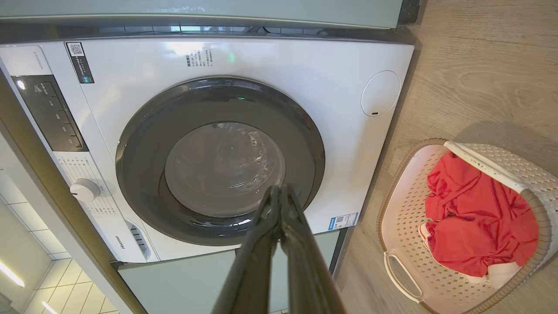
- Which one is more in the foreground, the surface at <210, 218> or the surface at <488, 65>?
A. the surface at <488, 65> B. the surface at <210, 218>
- A
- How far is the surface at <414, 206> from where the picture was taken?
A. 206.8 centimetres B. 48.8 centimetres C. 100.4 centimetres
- B
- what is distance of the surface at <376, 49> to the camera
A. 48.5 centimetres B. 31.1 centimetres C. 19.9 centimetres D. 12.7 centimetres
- A
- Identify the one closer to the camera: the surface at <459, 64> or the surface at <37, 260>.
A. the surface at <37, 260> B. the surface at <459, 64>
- B
